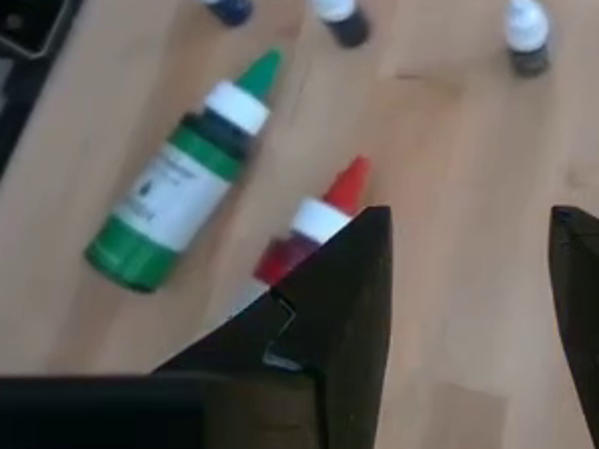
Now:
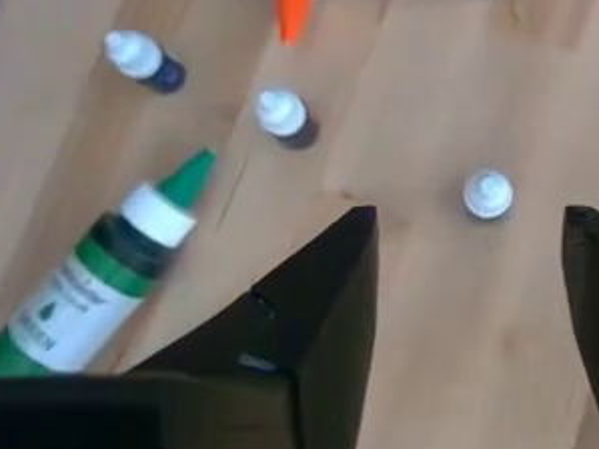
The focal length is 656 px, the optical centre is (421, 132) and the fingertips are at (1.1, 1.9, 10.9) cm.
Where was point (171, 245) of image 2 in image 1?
[252, 132]
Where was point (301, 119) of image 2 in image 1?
[351, 0]
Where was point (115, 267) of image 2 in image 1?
[202, 145]
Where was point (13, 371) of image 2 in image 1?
[118, 248]
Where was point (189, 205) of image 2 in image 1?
[263, 94]
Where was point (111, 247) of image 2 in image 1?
[197, 128]
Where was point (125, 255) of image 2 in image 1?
[210, 133]
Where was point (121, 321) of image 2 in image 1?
[215, 203]
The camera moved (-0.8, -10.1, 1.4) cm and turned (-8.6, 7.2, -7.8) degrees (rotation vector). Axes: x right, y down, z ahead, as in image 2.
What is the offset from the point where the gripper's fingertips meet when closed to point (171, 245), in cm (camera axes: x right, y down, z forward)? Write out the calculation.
Same point in image 1: (252, 132)
Lens distortion: small
Without the rotation = (252, 132) rotated by (8.6, -7.2, 7.8) degrees = (166, 1)
Disparity in y = 1 - 245 = -244 px
Pixels from centre = 1 - 132 = -131 px
Depth = (focal length * move down - pixels from centre * move ahead) / disparity = (656 * (-10.1) - (-131) * 1.4) / (-244) = (-6625.6 - (-183.4)) / (-244) = -6442.2 / (-244) = 26.4 cm
Right of the camera = (x - centre x) * depth / focal length = (171 - 421) * 26.4 / 656 = -10.1 cm
Down from the camera = (y - centre y) * depth / focal length = (245 - 132) * 26.4 / 656 = 4.5 cm
Offset = (right, down, depth) - fingertips = (-10.1, 4.5, 26.4) - (1.1, 1.9, 10.9) = (-11.2, 2.6, 15.5) cm
Would closing now pinch that exact spot? no
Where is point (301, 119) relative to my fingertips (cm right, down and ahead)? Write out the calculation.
Same point in image 1: (351, 0)
Lens distortion: small
Without the rotation = (351, 0) rotated by (8.6, -7.2, 7.8) degrees = (288, -125)
Disparity in y = -125 - 119 = -244 px
Pixels from centre = -125 - 132 = -257 px
Depth = (focal length * move down - pixels from centre * move ahead) / disparity = (656 * (-10.1) - (-257) * 1.4) / (-244) = (-6625.6 - (-359.8)) / (-244) = -6265.8 / (-244) = 25.7 cm
Right of the camera = (x - centre x) * depth / focal length = (301 - 421) * 25.7 / 656 = -4.7 cm
Down from the camera = (y - centre y) * depth / focal length = (119 - 132) * 25.7 / 656 = -0.5 cm
Offset = (right, down, depth) - fingertips = (-4.7, -0.5, 25.7) - (1.1, 1.9, 10.9) = (-5.8, -2.4, 14.8) cm
Would closing now pinch that exact spot? no
